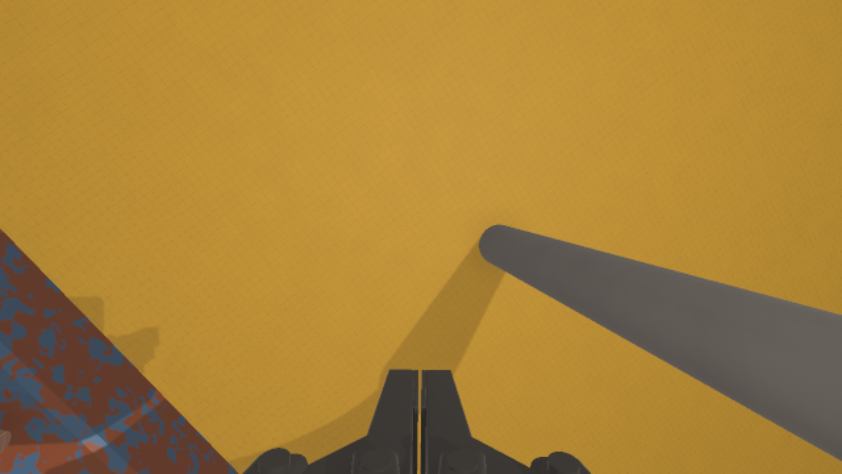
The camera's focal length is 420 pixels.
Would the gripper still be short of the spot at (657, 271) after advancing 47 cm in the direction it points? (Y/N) N
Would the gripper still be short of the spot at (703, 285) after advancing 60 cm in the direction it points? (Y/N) N
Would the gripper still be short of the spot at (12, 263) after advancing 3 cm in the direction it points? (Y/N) N
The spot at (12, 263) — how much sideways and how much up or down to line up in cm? 10.5 cm to the left, then 3.3 cm up
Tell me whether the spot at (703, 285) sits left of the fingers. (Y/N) N
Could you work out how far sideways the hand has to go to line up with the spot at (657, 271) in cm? 24.4 cm to the right
